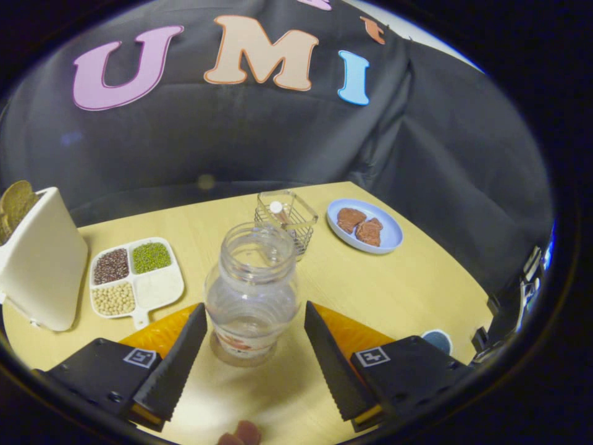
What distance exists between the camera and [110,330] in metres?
0.13

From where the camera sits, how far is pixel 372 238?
0.42 meters

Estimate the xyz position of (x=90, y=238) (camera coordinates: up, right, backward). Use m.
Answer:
(-0.029, -0.386, -0.231)

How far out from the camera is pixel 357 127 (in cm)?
70.6

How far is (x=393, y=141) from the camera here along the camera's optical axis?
0.88 m

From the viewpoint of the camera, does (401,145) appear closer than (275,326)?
No

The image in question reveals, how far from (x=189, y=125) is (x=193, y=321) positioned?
0.51m

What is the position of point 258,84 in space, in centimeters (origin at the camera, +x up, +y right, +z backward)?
(43.8, -8.2, -42.7)

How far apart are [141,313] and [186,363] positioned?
6.24 inches

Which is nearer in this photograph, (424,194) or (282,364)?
(282,364)

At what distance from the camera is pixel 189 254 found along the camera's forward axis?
0.28 meters

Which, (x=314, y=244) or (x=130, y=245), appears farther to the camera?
(x=314, y=244)

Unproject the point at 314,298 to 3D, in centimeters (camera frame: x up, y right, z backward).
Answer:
(-12.8, 3.0, -28.0)

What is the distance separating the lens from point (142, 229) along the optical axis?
29.7 cm

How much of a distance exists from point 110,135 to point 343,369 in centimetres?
60.4

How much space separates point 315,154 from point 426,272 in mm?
548

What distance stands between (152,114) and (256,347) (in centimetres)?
55.7

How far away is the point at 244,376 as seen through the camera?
0.16 m

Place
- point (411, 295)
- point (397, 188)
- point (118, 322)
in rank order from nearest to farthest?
point (118, 322) → point (411, 295) → point (397, 188)

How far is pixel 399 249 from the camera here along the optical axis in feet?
1.44

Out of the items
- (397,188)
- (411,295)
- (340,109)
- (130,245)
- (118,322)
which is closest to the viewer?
(118,322)

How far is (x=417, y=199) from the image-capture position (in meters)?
0.93

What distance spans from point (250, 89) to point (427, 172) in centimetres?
89.8
